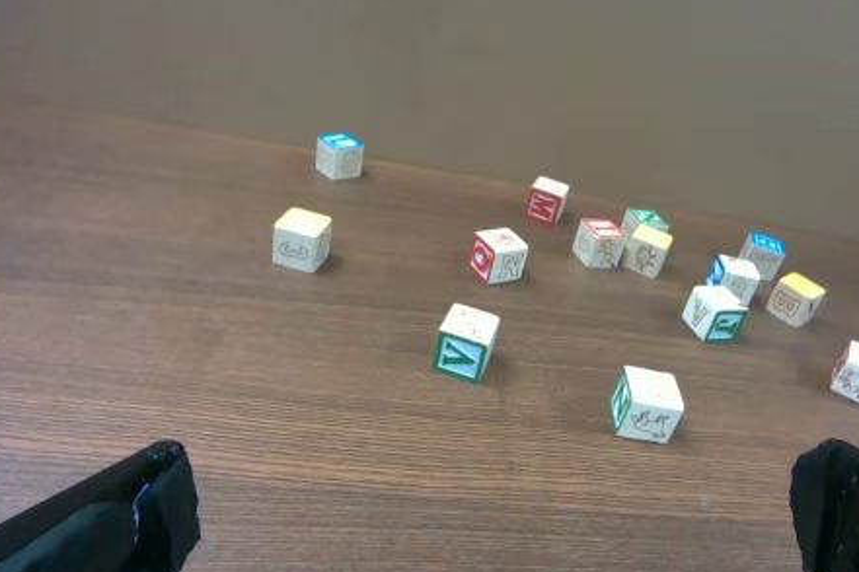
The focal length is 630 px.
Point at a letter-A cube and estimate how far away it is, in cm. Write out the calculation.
Location: (497, 250)
Edge pixels: (470, 255), (526, 255)
Apparent size = 526 - 470 = 56 px
Real size ≈ 4.1 cm
Distance from the camera = focal length · real size / apparent size = 630 · 4.1 / 56 = 46.1 cm
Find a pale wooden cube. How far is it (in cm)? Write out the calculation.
Location: (645, 403)
Edge pixels: (612, 398), (683, 412)
Apparent size = √((683 - 612)² + (412 - 398)²) = 72 px
Real size ≈ 4.0 cm
Distance from the camera = focal length · real size / apparent size = 630 · 4.0 / 72 = 35.0 cm
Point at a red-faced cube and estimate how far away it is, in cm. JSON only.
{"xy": [550, 191], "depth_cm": 55.9}
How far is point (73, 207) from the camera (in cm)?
43.1
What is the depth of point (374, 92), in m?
0.584
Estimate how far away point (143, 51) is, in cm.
54.8
